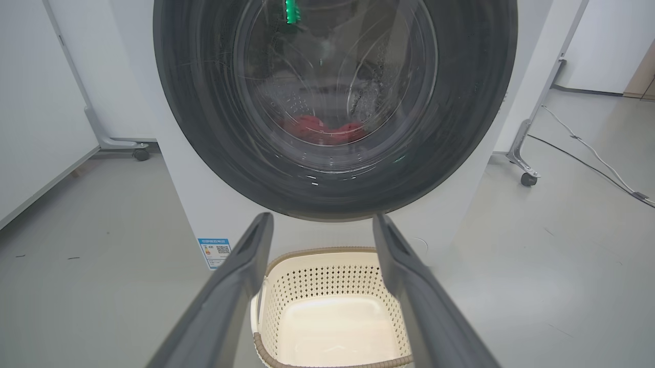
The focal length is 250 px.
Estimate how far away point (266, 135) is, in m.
0.41
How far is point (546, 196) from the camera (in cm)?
97.1
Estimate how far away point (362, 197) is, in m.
0.44
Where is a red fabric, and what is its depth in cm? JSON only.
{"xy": [308, 128], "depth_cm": 48.2}
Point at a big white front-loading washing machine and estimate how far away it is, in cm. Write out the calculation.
Position in the image: (324, 100)
Edge pixels: (155, 132), (499, 132)
Apparent size = 499 − 155 = 344 px
Real size ≈ 56.0 cm
Depth = focal length × real size / apparent size = 250 × 56.0 / 344 = 40.7 cm
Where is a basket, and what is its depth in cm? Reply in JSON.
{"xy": [326, 316], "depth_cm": 53.8}
